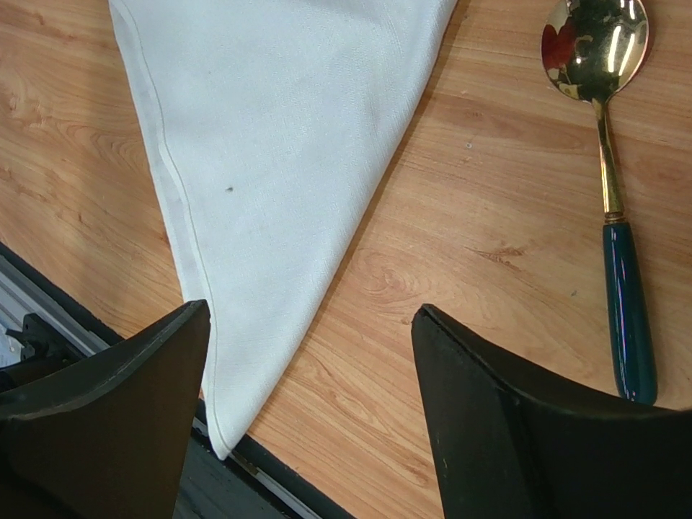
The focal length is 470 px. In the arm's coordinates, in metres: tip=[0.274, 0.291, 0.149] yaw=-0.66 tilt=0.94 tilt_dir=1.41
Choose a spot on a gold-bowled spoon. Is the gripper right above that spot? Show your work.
Gold-bowled spoon: at (608, 184)
Spot straight below the gripper: (443, 269)
Error right in the picture ≈ 0.077 m
Error up in the picture ≈ 0.043 m
Picture right, in the arm's axes = (cos(yaw), sin(yaw)) = (cos(-0.66), sin(-0.66)) = (0.790, -0.613)
Picture up, in the arm's axes = (-sin(yaw), cos(yaw)) = (0.613, 0.790)
Move = error right × picture right + error up × picture up = 0.077 × (0.790, -0.613) + 0.043 × (0.613, 0.790) = (0.087, -0.013) m
Target = tip + move = (0.274, 0.291) + (0.087, -0.013) = (0.361, 0.278) m
Distance to move = √(0.087² + (-0.013)²) = 0.088 m
Lined up (within 0.02 m)? 0.088 ≥ 0.02, so no
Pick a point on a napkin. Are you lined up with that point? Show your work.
Napkin: at (287, 141)
Spot straight below the gripper: (443, 269)
Error right in the picture ≈ -0.103 m
Error up in the picture ≈ 0.079 m
Picture right, in the arm's axes = (cos(yaw), sin(yaw)) = (cos(-0.66), sin(-0.66)) = (0.790, -0.613)
Picture up, in the arm's axes = (-sin(yaw), cos(yaw)) = (0.613, 0.790)
Move = error right × picture right + error up × picture up = -0.103 × (0.790, -0.613) + 0.079 × (0.613, 0.790) = (-0.033, 0.126) m
Target = tip + move = (0.274, 0.291) + (-0.033, 0.126) = (0.241, 0.417) m
Distance to move = √((-0.033)² + 0.126²) = 0.130 m
Lined up (within 0.02 m)? 0.130 ≥ 0.02, so no
